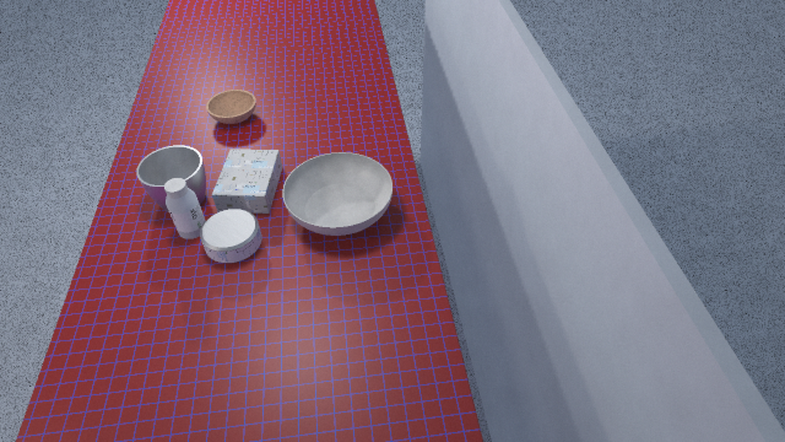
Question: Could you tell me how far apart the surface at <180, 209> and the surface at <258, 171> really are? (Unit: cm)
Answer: 14.3cm

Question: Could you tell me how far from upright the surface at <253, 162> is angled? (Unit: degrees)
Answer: 90°

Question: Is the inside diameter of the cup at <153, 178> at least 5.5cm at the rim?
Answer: Yes

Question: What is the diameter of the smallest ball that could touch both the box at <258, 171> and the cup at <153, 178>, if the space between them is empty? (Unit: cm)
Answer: 1.9cm

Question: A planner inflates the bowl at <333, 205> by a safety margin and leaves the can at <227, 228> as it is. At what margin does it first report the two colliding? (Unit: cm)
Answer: 4.7cm

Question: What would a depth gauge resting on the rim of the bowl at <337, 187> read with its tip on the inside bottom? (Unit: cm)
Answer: 4.3cm

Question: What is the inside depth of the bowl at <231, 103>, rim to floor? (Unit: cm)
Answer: 3.0cm

